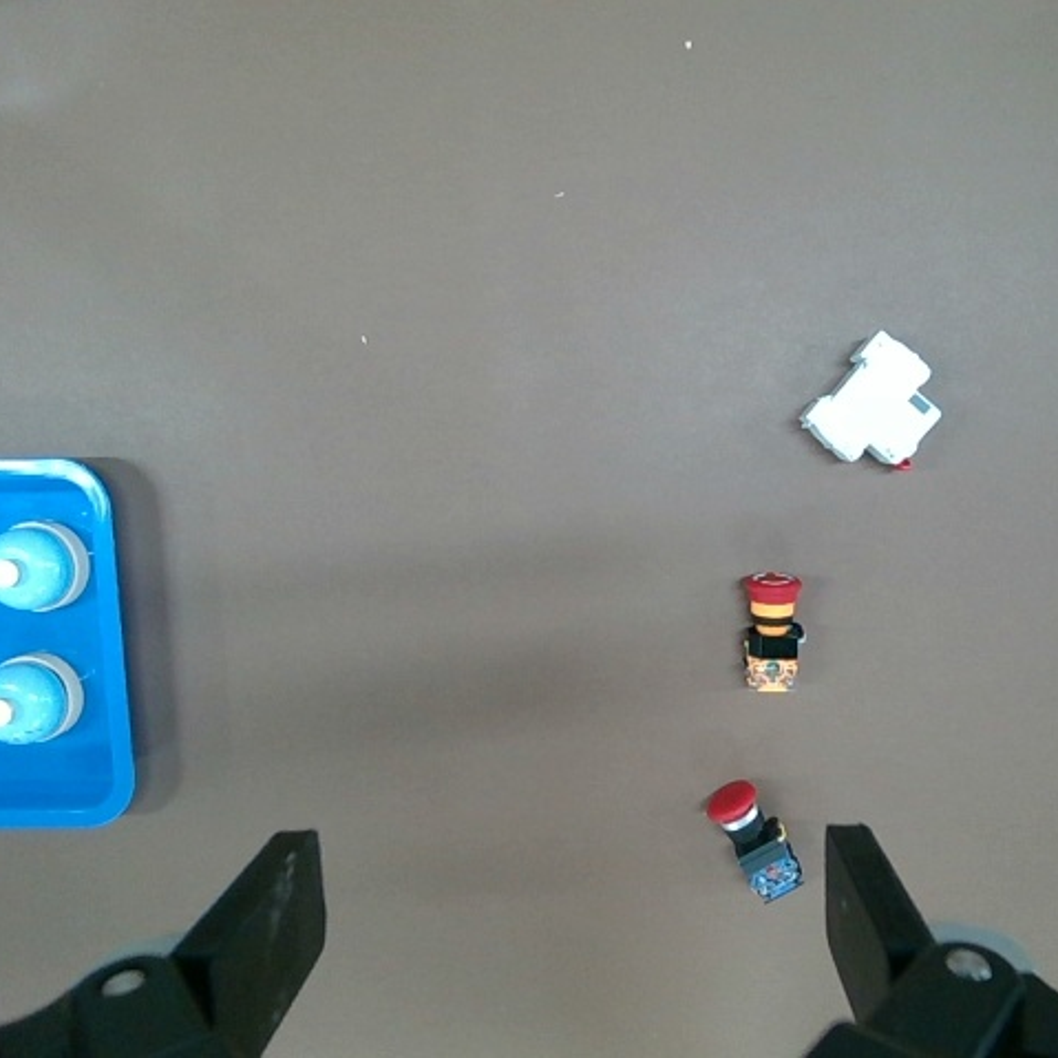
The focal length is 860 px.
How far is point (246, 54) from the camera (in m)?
0.573
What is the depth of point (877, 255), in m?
0.572
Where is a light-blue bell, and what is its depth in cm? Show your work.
Pixel: (34, 562)
Endpoints: (34, 522), (34, 610)
Size in pixels = 610 - 522 = 88 px
Actual size ~ 6.1 cm
Distance = focal length * actual size / size in pixels = 860 * 6.1 / 88 = 59.6 cm
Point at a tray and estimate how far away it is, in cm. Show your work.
Pixel: (73, 780)
Endpoints: (26, 460), (26, 827)
Size in pixels = 827 - 460 = 367 px
Actual size ~ 26.5 cm
Distance = focal length * actual size / size in pixels = 860 * 26.5 / 367 = 62.1 cm
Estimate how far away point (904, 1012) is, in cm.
9.5
